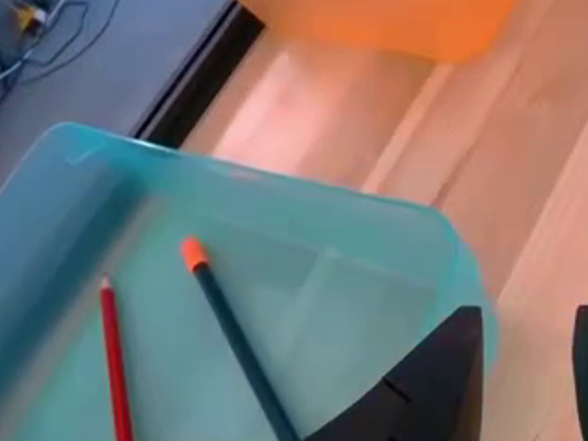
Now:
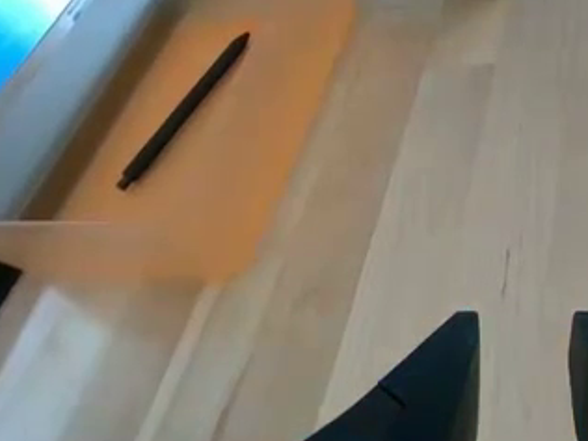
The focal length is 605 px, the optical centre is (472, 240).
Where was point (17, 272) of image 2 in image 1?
[260, 28]
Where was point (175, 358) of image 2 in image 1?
[400, 130]
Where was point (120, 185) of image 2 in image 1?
out of view
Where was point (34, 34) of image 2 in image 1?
out of view
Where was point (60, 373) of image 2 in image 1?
[291, 125]
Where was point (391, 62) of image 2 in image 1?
out of view
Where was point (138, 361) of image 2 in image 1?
[364, 127]
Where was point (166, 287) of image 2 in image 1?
[397, 62]
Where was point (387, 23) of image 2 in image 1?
out of view
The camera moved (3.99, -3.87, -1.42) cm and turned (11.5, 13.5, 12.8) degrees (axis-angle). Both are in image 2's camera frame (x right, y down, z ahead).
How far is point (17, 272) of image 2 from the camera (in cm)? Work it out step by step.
In image 1: (260, 28)
Lens distortion: too large to triangulate
Depth by eye ≈ 37.8 cm
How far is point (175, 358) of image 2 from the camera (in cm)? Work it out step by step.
In image 1: (400, 130)
Lens distortion: small
Without the rotation = (400, 130) rotated by (-11.5, -13.5, -12.8) degrees = (241, 285)
Shift in y = 285 - 358 = -73 px
Pixels from centre = 285 - 240 = 45 px
Depth = (focal length × move down - pixels from centre × move ahead) / shift = (605 × (-3.87) - 45 × (-1.42)) / (-73) = (-2341.35 - (-63.9)) / (-73) = -2277.45 / (-73) = 31.2 cm
